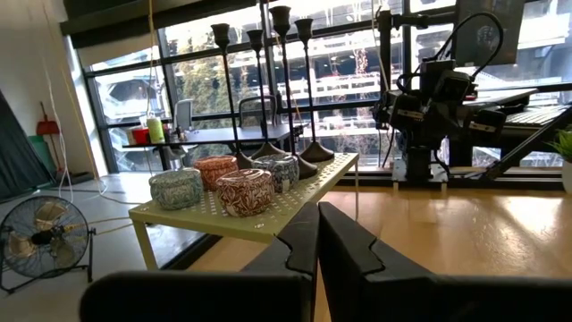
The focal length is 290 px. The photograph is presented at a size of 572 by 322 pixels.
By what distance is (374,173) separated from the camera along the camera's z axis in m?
0.788

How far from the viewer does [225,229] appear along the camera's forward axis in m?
0.287

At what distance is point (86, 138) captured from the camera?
397.5cm

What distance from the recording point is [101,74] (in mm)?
3924

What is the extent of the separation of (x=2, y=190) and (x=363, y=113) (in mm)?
4165

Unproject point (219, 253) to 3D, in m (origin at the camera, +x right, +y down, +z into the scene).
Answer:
(-0.124, 0.159, 0.514)

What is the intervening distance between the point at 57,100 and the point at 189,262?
4.417 metres

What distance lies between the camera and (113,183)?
13.184ft

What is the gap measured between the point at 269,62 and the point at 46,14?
2.954m

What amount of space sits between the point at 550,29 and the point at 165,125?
3.467m

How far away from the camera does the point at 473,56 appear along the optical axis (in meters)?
1.013

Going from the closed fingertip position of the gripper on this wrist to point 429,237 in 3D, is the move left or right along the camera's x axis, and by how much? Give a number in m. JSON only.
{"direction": "right", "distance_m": 0.223}

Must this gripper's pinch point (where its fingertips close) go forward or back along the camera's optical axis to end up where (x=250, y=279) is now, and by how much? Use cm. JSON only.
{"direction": "back", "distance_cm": 7.5}

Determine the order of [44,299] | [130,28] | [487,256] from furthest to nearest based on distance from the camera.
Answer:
[130,28] → [44,299] → [487,256]

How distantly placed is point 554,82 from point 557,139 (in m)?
2.799

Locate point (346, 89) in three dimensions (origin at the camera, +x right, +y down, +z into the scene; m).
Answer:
(0.620, -0.799, 3.120)

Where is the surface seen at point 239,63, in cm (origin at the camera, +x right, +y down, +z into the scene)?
(-56.5, -115.7, 334.4)

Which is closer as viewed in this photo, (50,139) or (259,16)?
(259,16)

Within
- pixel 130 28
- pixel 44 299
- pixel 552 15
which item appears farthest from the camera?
pixel 130 28

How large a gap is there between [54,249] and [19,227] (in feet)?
0.949

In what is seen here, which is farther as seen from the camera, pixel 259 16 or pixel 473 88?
pixel 259 16

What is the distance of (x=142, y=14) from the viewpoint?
3464mm

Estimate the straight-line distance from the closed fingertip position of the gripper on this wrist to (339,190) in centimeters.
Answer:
63.9

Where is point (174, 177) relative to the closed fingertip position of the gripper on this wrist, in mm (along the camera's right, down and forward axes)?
(-144, -3, 229)

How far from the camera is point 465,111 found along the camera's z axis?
50.5cm

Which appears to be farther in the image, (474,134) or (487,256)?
(474,134)

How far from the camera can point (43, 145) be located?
11.990ft
